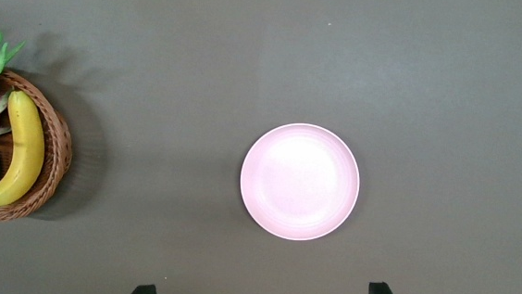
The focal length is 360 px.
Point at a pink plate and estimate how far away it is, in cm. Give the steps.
Position in the image: (301, 181)
Edge pixels: (240, 182), (359, 182)
Size in pixels = 359 - 240 = 119 px
True size ≈ 19.8 cm
Distance = focal length · true size / size in pixels = 360 · 19.8 / 119 = 59.9 cm
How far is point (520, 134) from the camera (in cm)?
59.2
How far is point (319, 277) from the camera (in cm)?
63.9
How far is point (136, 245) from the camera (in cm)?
64.3
